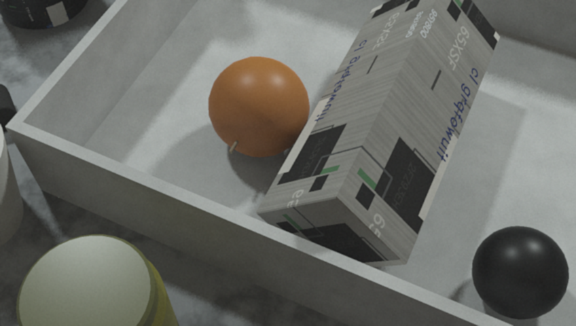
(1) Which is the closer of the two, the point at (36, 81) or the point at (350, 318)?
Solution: It's the point at (350, 318).
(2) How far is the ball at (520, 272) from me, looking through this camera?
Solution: 39.6 cm from the camera.
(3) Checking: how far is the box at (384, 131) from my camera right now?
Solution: Roughly 40.4 cm from the viewpoint.
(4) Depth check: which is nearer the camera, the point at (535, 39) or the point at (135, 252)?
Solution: Looks like the point at (135, 252).
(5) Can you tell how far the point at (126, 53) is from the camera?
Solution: The point at (126, 53) sits about 52.0 cm away.
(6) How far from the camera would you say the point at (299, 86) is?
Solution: Estimated at 46.8 cm.
